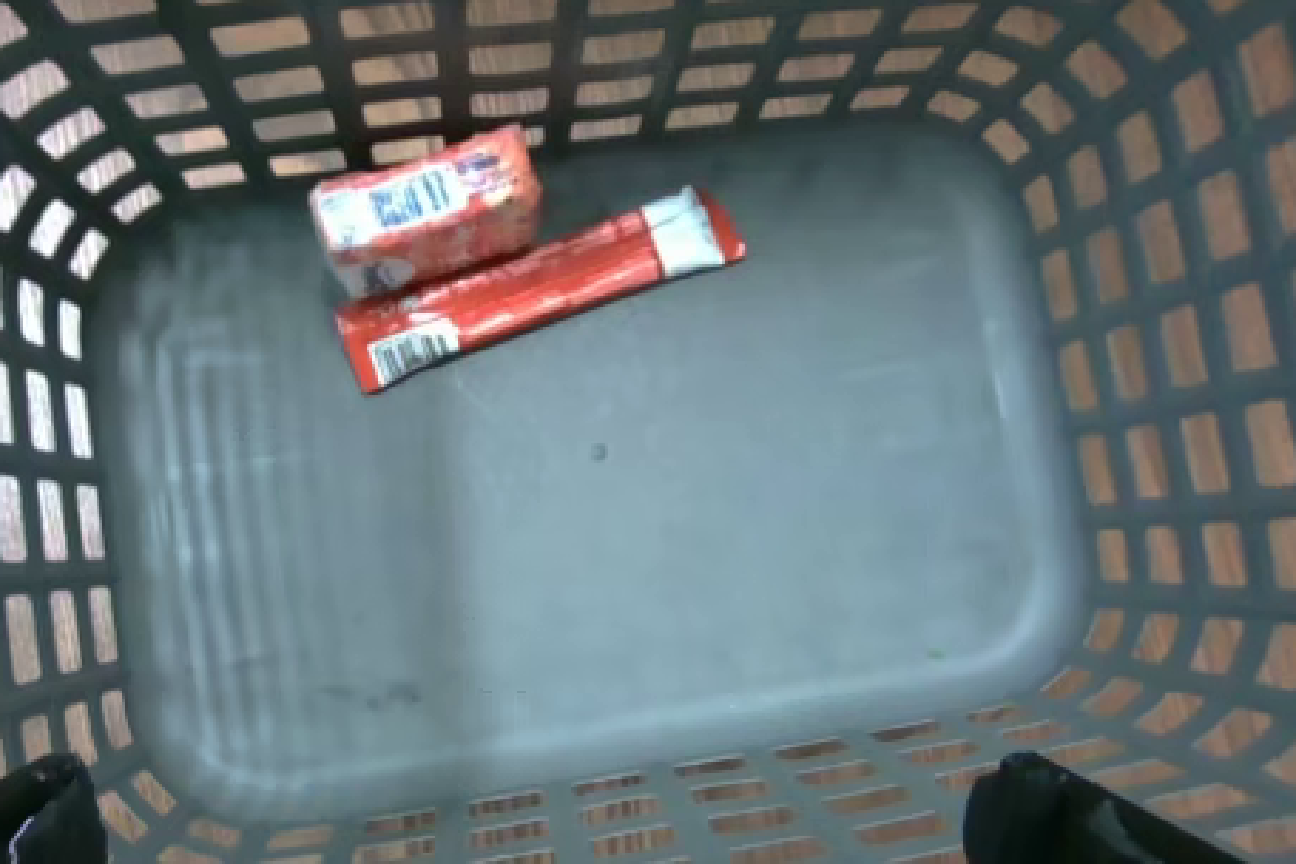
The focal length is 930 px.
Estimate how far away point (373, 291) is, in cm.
33.7
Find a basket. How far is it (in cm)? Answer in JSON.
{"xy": [538, 657], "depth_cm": 34.3}
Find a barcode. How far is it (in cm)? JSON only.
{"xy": [413, 348], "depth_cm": 34.2}
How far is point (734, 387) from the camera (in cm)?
35.8
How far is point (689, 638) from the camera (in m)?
0.35
